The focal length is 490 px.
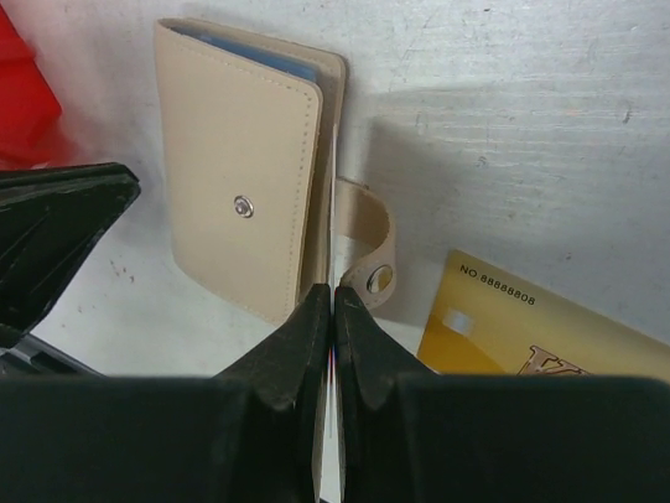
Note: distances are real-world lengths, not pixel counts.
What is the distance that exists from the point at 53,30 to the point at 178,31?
10.7cm

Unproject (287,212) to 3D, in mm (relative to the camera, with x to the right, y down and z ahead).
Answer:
(-16, -13, 166)

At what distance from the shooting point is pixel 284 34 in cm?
15.7

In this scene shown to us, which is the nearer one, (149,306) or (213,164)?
(213,164)

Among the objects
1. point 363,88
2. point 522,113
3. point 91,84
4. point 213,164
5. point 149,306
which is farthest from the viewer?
point 149,306

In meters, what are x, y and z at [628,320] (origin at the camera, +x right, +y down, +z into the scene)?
(0.082, 0.019, 0.134)

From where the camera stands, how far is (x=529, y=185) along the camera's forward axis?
134mm

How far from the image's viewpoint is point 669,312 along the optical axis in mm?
127

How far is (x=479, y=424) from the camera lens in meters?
0.032

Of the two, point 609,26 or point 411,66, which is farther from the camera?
point 411,66

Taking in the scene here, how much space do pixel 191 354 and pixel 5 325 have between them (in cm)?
11.0

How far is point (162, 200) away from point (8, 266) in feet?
0.232

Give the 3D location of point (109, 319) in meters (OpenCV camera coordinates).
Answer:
(-0.156, 0.047, 0.340)

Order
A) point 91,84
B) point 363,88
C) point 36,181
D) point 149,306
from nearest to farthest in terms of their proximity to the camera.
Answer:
point 363,88 → point 36,181 → point 91,84 → point 149,306

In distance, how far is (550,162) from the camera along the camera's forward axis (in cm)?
12.8

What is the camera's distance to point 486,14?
120mm

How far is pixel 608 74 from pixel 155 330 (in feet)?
0.911

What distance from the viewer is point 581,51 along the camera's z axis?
0.112 meters

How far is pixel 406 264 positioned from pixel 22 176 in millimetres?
160

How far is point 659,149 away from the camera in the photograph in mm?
112

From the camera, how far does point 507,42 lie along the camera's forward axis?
12.1 centimetres

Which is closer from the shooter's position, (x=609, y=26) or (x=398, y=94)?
(x=609, y=26)

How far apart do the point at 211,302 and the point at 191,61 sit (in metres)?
0.131
